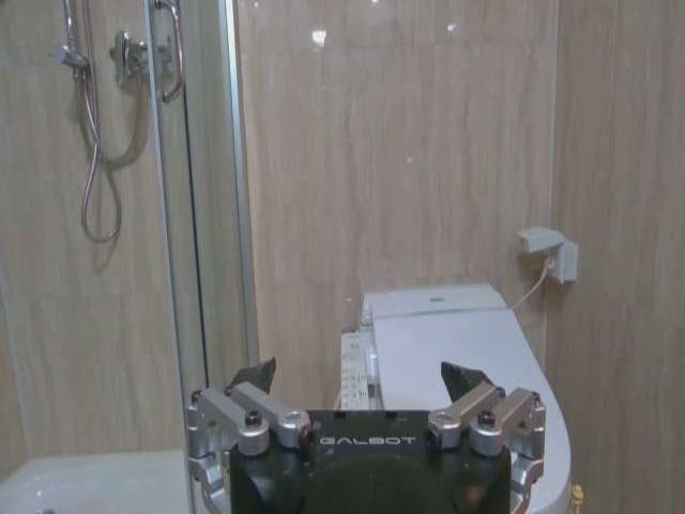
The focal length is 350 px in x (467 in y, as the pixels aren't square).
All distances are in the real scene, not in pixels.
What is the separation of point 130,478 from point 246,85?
1.106 metres

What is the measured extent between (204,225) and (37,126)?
78.8cm

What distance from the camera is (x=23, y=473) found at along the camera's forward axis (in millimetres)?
1262

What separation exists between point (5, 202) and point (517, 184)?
1.783m

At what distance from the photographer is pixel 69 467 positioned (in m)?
1.267

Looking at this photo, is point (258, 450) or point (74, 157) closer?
point (258, 450)

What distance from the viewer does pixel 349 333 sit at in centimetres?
104.7

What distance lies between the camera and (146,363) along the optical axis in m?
1.253

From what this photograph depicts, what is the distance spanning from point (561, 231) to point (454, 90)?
0.520 metres

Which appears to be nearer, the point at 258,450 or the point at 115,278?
the point at 258,450

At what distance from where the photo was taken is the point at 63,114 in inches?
46.08

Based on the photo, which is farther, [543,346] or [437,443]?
[543,346]

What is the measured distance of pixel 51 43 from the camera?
1.148 meters

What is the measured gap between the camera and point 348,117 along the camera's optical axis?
1.189m

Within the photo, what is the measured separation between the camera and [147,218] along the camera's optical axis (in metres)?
1.205

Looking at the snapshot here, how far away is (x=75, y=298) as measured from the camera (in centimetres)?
122.9

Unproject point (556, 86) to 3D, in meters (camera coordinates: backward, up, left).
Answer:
(-1.183, 0.456, -0.713)

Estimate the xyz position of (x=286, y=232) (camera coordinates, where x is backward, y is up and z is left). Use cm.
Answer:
(-123.8, 8.1, 21.9)

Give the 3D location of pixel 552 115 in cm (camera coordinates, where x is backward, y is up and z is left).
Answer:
(-119.6, 38.5, -70.9)

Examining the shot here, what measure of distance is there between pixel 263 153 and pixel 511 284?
3.129ft

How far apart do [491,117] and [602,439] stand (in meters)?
0.839
